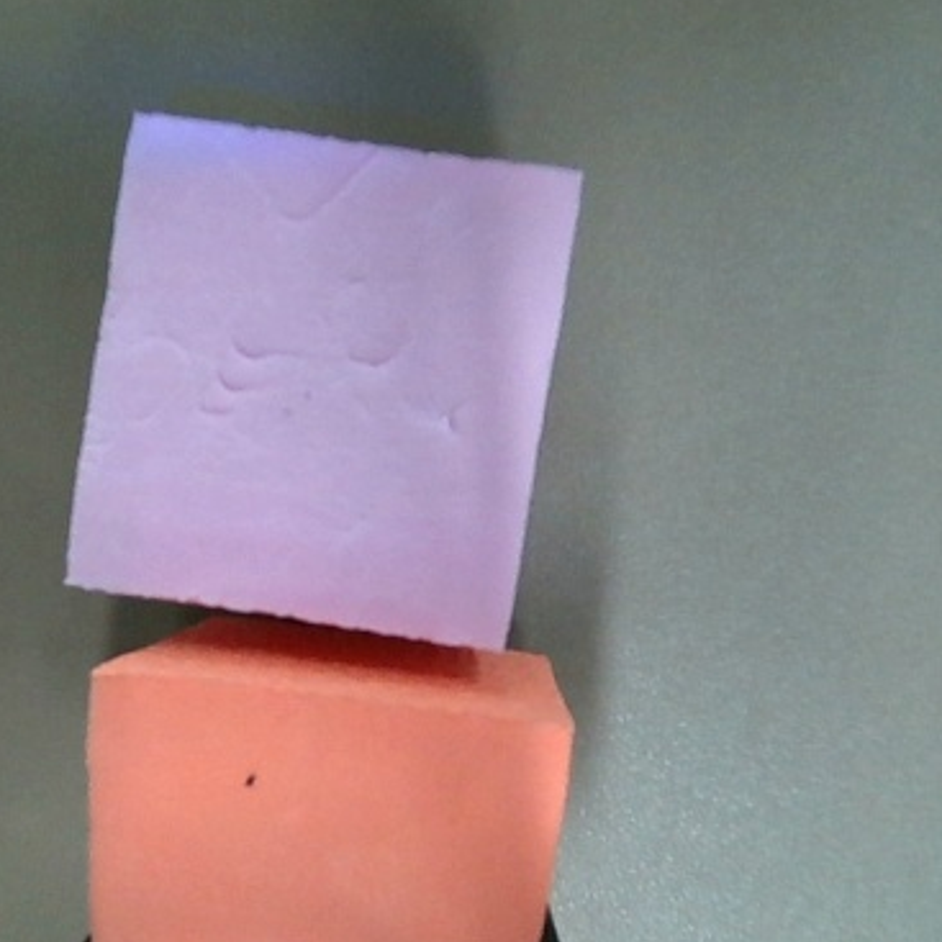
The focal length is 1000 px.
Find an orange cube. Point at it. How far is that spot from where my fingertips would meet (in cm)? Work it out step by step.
Where the fingertips would meet: pixel (330, 920), depth ≈ 16.4 cm
Orange cube: pixel (327, 891), depth ≈ 11.8 cm
Ahead = object depth − fingertip depth = 11.8 − 16.4 = -4.6 cm
Right of the fingertips ≈ 0.3 cm
Down from the fingertips ≈ -2.0 cm
Distance = √(ahead² + right² + down²) = √((-4.6)² + 0.3² + (-2.0)²) = 5.0 cm
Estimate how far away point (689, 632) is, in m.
0.185
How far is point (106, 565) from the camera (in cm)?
13.2
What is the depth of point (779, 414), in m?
0.182
